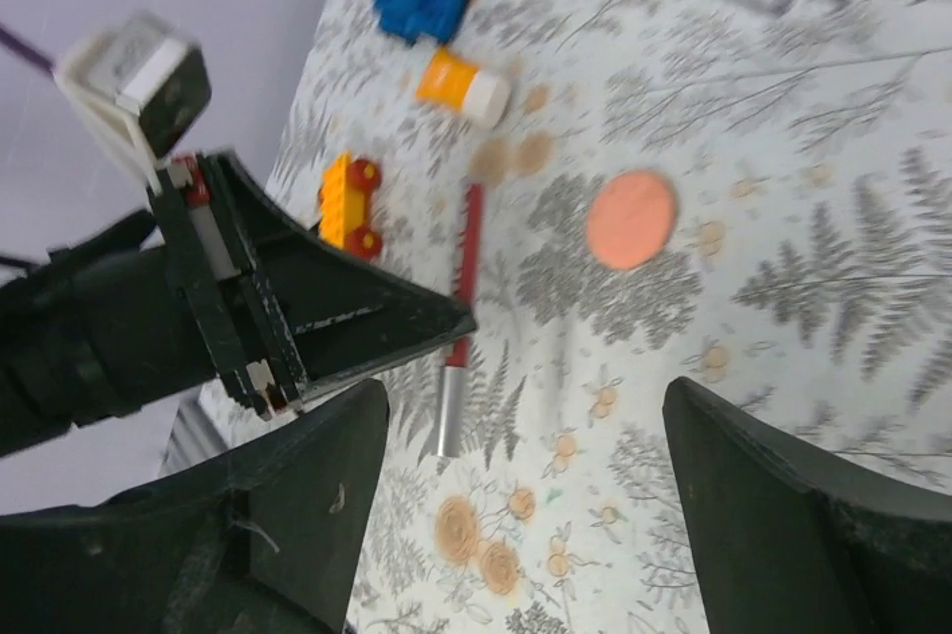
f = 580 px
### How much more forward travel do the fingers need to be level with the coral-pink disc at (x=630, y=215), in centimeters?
Approximately 15.1 cm

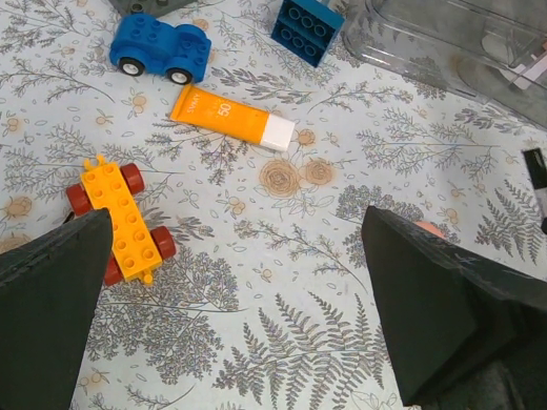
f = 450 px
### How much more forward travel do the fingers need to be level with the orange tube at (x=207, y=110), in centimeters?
Approximately 23.7 cm

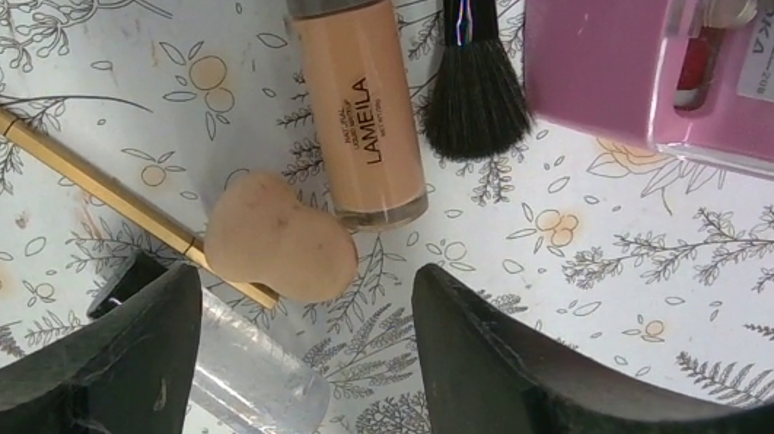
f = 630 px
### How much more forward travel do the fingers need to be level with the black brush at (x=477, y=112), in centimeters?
Approximately 7.3 cm

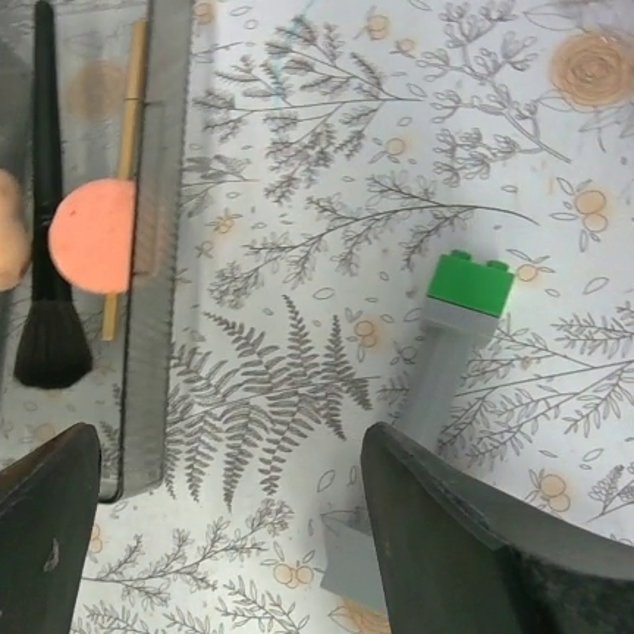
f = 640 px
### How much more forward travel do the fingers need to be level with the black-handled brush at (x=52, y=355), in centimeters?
Approximately 9.9 cm

